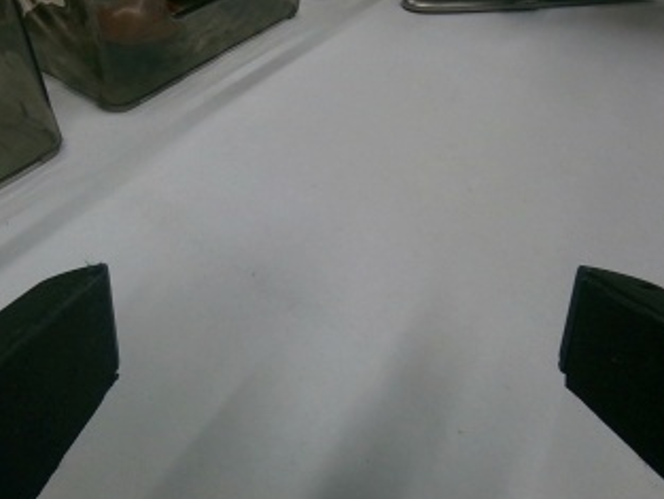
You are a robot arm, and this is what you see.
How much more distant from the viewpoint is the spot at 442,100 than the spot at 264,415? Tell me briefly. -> 0.121 m farther.
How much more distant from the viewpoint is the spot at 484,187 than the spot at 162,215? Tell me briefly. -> 0.043 m farther.
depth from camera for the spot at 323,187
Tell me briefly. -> Roughly 0.193 m.
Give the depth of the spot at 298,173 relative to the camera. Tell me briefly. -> It's roughly 0.196 m from the lens.
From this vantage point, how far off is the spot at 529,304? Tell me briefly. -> About 0.174 m.
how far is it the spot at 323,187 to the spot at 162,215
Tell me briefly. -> Straight line: 0.066 m.
